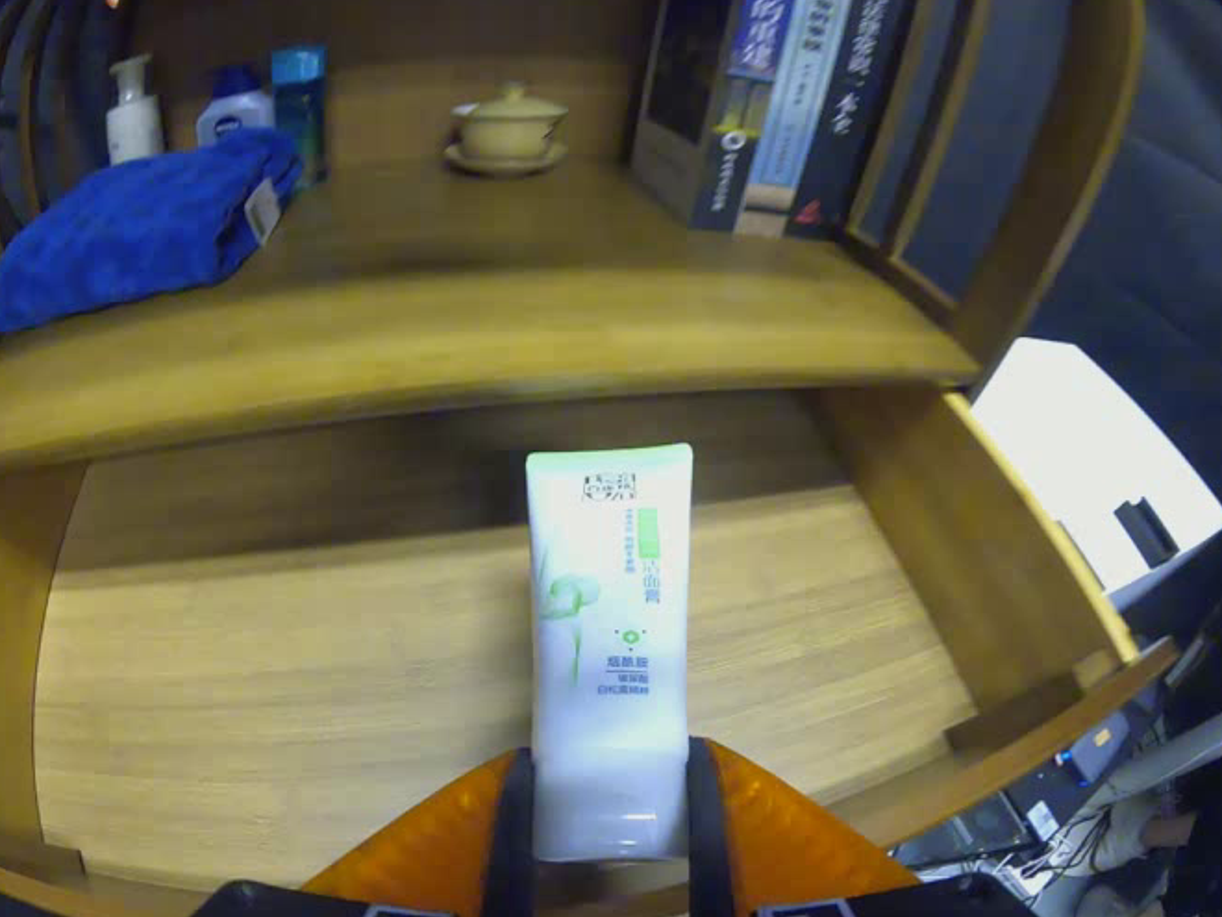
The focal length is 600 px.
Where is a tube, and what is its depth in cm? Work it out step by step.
Pixel: (602, 497)
Endpoints: (535, 654), (685, 651)
Size in pixels = √((685 - 535)² + (654 - 651)²) = 150 px
Actual size ≈ 3.7 cm
Distance = focal length · actual size / size in pixels = 600 · 3.7 / 150 = 14.8 cm
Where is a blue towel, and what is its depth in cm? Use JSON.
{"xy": [182, 232], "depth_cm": 20.6}
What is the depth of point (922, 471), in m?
0.315
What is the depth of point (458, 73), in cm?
35.1
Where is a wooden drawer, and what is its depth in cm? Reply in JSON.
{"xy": [215, 636], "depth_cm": 23.9}
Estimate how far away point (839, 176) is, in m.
0.316
